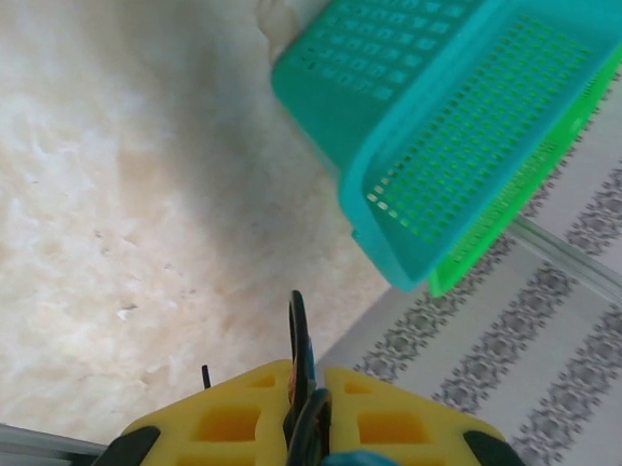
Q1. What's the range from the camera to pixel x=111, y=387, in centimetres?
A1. 33.7 centimetres

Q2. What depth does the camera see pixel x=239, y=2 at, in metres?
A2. 0.216 metres

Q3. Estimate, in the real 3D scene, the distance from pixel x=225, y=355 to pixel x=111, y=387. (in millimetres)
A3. 133 millimetres

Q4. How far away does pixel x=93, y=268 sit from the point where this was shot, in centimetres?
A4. 25.1 centimetres

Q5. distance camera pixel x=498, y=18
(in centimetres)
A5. 41.9 centimetres

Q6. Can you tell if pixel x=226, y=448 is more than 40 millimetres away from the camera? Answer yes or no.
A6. Yes

